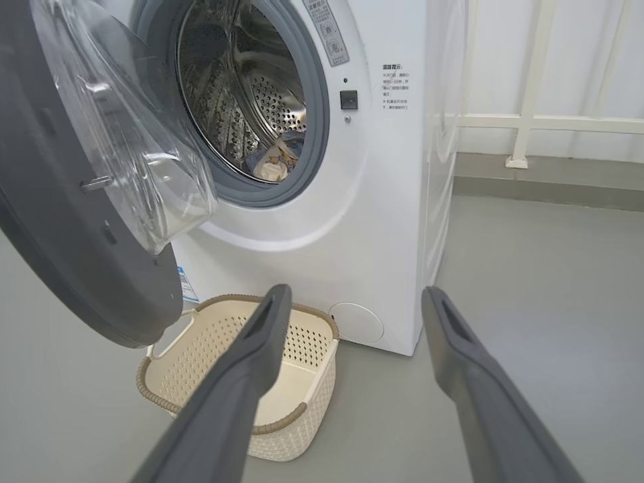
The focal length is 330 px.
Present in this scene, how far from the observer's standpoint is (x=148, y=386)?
1.616 ft

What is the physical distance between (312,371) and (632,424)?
0.498m

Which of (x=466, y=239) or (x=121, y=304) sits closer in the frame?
(x=121, y=304)

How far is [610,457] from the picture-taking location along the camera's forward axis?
40.5 centimetres

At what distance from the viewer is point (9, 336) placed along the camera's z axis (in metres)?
0.819

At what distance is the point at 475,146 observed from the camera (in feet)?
3.775

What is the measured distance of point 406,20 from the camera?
308 millimetres

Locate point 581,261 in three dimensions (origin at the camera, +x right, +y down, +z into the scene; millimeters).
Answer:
(637, 49, 761)

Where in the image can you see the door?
(50, 200)

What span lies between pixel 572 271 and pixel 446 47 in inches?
24.86

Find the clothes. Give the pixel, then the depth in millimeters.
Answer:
[272,164], 640 millimeters

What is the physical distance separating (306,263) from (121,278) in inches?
12.34

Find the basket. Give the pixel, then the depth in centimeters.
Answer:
(292,428), 40.0 centimeters

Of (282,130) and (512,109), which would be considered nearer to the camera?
(282,130)

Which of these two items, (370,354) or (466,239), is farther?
(466,239)

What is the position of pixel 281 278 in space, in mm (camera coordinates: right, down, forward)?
(-71, 65, 595)

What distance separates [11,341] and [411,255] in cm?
95.7

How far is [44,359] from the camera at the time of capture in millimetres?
736

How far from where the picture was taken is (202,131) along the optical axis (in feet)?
1.925

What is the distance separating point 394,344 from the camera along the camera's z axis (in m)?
0.567
